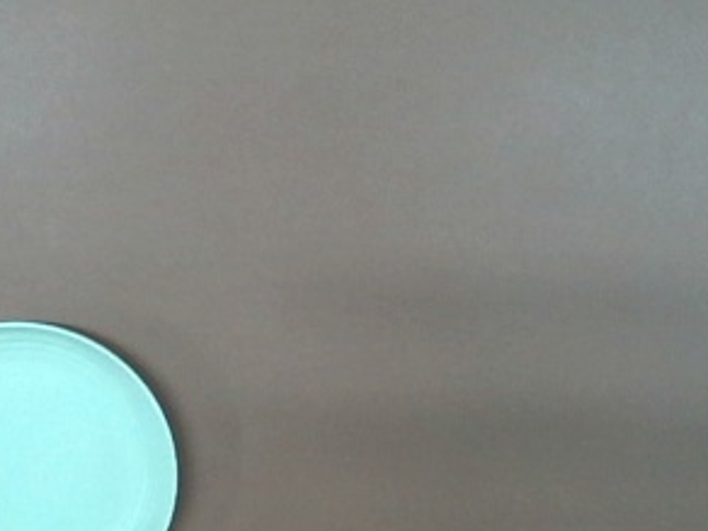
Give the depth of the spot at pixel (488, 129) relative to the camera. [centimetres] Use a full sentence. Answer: The estimated depth of the spot at pixel (488, 129) from the camera is 61.9 centimetres.
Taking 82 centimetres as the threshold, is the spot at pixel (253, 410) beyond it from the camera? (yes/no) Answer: no
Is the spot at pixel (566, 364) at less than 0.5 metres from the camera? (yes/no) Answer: no
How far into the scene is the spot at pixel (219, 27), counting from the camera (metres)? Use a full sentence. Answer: Along the camera's viewing axis, the spot at pixel (219, 27) is 0.581 metres out.
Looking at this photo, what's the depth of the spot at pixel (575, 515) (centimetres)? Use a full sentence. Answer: The spot at pixel (575, 515) sits 65.6 centimetres from the camera.
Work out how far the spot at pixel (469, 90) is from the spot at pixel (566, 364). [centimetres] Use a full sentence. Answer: The distance of the spot at pixel (469, 90) from the spot at pixel (566, 364) is about 19.0 centimetres.
